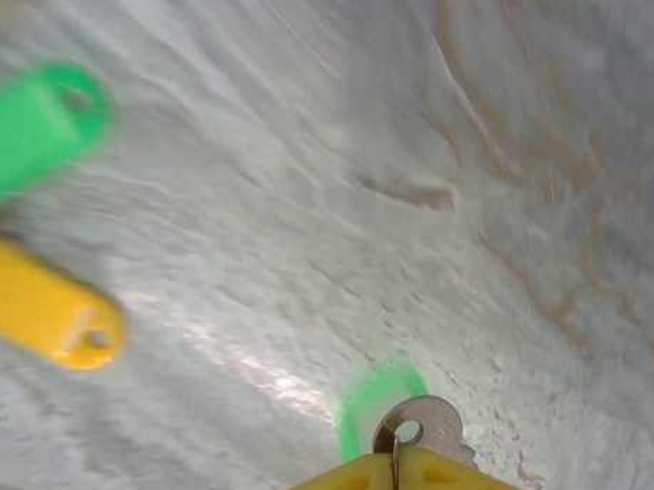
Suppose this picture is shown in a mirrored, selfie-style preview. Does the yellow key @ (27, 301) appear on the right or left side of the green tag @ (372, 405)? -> Right.
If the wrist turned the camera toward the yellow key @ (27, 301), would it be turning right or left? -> Left.
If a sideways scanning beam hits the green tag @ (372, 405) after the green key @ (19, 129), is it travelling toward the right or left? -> Right.
